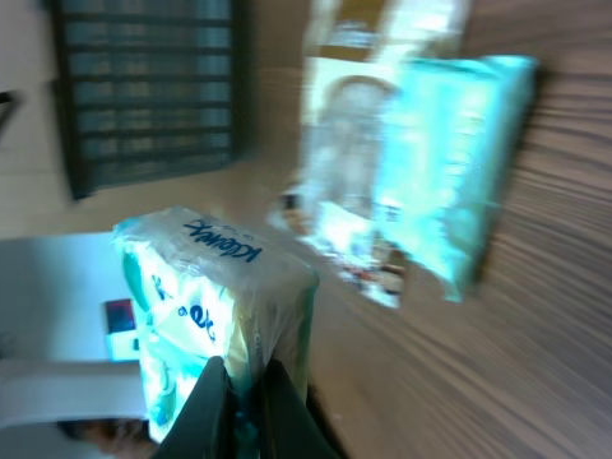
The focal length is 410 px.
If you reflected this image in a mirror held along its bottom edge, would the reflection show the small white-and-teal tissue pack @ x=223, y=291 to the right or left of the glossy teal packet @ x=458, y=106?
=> Left
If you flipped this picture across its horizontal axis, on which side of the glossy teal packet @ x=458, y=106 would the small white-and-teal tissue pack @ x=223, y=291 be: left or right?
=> Left
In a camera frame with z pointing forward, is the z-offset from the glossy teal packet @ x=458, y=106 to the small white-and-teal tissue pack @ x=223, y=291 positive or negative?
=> Negative
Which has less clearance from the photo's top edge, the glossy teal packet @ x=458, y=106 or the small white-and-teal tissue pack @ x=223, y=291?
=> The glossy teal packet
